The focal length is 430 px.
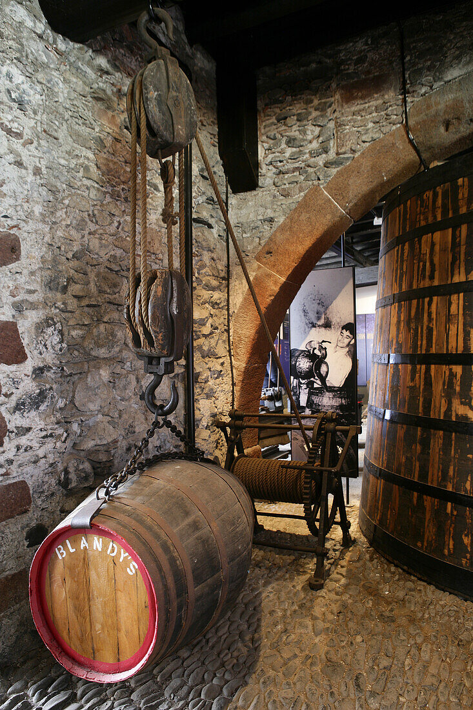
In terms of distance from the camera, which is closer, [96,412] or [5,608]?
[5,608]

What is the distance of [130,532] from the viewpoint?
140 centimetres

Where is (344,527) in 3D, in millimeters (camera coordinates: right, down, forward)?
(699, 1113, 2768)

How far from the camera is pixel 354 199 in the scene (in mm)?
3062

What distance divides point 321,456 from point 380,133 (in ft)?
7.33

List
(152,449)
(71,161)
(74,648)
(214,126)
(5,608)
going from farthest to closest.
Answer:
(214,126) → (152,449) → (71,161) → (5,608) → (74,648)

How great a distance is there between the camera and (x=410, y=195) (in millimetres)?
2494

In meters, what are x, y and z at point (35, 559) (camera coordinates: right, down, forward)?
(-0.69, 0.70, 1.47)

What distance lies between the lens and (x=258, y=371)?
11.6 feet

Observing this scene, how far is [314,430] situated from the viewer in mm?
2604

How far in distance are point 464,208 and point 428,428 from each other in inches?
45.6

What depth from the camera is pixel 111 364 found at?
2.42 metres

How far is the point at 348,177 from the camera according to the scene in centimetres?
305

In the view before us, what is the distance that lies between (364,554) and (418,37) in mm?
3371

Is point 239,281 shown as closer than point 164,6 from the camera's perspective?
No

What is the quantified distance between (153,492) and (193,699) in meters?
0.79

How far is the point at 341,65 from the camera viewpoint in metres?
3.09

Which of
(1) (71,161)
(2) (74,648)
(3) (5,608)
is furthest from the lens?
(1) (71,161)

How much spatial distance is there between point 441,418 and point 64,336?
199 cm

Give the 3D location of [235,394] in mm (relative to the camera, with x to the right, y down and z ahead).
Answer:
(-5, 312, 3432)

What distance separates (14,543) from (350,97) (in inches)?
135

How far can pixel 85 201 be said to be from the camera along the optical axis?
2311mm

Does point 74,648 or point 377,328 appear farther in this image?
point 377,328
